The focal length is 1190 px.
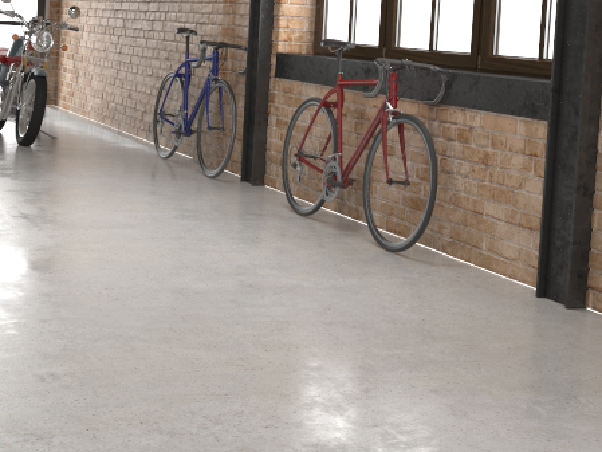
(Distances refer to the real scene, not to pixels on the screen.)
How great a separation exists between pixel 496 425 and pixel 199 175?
17.0 feet

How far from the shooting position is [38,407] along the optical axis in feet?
11.1

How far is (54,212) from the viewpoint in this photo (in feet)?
21.5

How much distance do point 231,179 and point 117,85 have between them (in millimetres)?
3415

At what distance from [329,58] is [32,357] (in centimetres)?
382

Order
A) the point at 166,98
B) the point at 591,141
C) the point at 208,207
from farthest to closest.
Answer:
the point at 166,98, the point at 208,207, the point at 591,141

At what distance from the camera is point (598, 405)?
3.81m

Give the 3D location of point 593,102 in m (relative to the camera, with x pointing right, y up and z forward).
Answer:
(1.19, 0.51, 4.95)

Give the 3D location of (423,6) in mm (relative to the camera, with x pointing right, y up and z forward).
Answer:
(691, 1245, 6722)

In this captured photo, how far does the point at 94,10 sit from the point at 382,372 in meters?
8.89

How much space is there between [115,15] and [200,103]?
316cm

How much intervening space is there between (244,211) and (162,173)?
5.19ft

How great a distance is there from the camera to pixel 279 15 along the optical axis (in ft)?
25.8

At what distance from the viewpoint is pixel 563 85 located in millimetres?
5086

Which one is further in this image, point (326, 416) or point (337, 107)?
point (337, 107)

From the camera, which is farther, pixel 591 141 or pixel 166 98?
pixel 166 98

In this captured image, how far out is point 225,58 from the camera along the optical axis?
8731mm

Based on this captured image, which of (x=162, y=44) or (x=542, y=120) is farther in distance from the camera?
(x=162, y=44)

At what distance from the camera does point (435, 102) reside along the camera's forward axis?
19.9 feet

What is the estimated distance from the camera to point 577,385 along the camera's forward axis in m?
4.00

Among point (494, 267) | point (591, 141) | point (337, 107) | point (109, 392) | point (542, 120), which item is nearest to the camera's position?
point (109, 392)

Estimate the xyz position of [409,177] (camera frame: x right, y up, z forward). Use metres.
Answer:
(0.57, 0.26, 6.40)

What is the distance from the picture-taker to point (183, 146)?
31.6 ft
